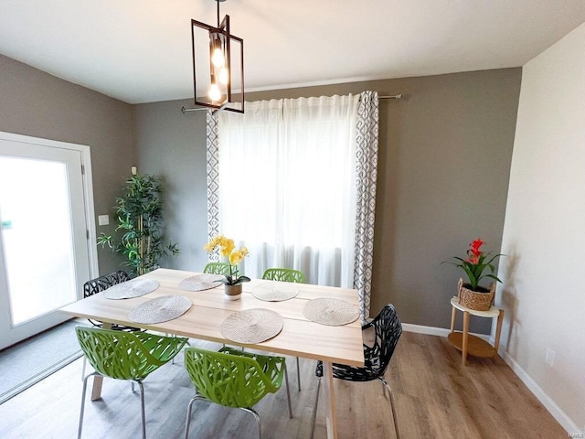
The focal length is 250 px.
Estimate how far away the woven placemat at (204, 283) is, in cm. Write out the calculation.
Opposite edges: (179, 286), (224, 277)
True size ≈ 37.7 cm
Size in pixels = √((224 - 179)² + (286 - 277)²) = 46 px
Depth = focal length · true size / size in pixels = 250 · 37.7 / 46 = 204.9 cm
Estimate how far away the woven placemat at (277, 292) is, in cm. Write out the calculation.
Opposite edges: (252, 289), (298, 293)
True size ≈ 35.1 cm
Size in pixels = √((298 - 252)² + (293 - 289)²) = 46 px
Depth = focal length · true size / size in pixels = 250 · 35.1 / 46 = 190.8 cm
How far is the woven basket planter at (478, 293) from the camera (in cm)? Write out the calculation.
Opposite edges: (457, 292), (494, 297)
True size ≈ 32.2 cm
Size in pixels = √((494 - 457)² + (297 - 292)²) = 37 px
Depth = focal length · true size / size in pixels = 250 · 32.2 / 37 = 217.6 cm
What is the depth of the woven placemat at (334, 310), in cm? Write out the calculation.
Opposite edges: (302, 309), (359, 315)
True size ≈ 35.8 cm
Size in pixels = √((359 - 302)² + (315 - 309)²) = 57 px
Depth = focal length · true size / size in pixels = 250 · 35.8 / 57 = 157.0 cm
